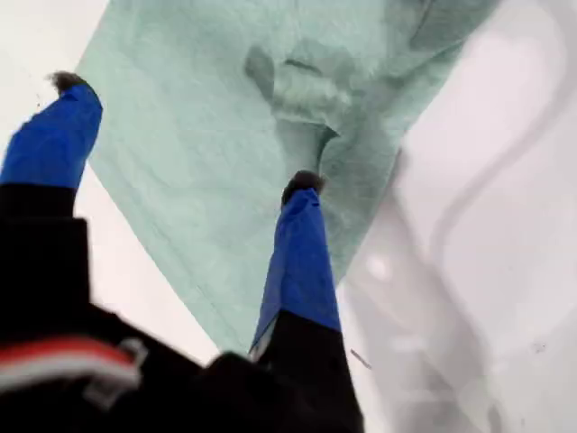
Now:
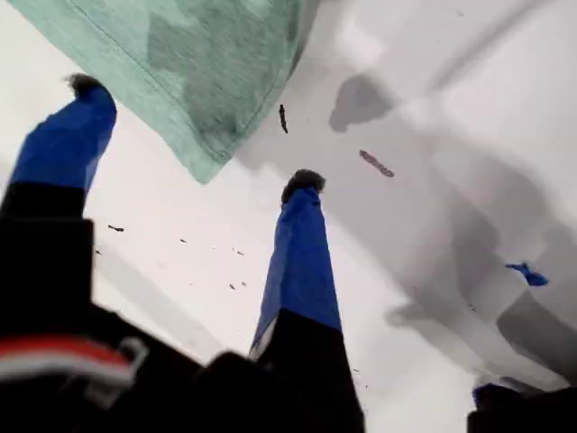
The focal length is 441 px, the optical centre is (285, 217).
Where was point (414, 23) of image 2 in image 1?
[374, 272]
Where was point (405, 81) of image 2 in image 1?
[371, 298]
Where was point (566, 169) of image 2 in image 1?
[458, 354]
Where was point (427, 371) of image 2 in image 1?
out of view
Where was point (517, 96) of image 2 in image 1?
[427, 313]
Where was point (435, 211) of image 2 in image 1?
[393, 374]
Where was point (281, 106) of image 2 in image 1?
hidden
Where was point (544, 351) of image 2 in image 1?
out of view
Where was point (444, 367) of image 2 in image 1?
out of view
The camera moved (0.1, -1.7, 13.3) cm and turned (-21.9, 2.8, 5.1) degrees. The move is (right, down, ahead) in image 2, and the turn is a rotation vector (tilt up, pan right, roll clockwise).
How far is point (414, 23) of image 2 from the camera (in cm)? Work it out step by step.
Same point in image 1: (374, 272)
Lens distortion: small
With the camera's turn undone = (374, 272) rotated by (21.9, -2.8, -5.1) degrees = (351, 94)
Parallax in y = 94 - 23 = 71 px
Pixels from centre = 94 - 217 = -123 px
Depth = (focal length · move down - pixels from centre · move ahead) / parallax = (441 · (-1.7) - (-123) · 13.3) / 71 = (-749.7 - (-1635.9)) / 71 = 886.2 / 71 = 12.5 cm
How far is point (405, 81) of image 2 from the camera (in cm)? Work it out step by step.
Same point in image 1: (371, 298)
Lens distortion: small
With the camera's turn undone = (371, 298) rotated by (21.9, -2.8, -5.1) degrees = (348, 120)
Parallax in x = 348 - 405 = -57 px
Pixels from centre = 348 - 285 = 63 px
Depth = (focal length · move right - pixels from centre · move ahead) / parallax = (441 · 0.1 - 63 · 13.3) / (-57) = (44.1 - 837.9) / (-57) = -793.8 / (-57) = 13.9 cm
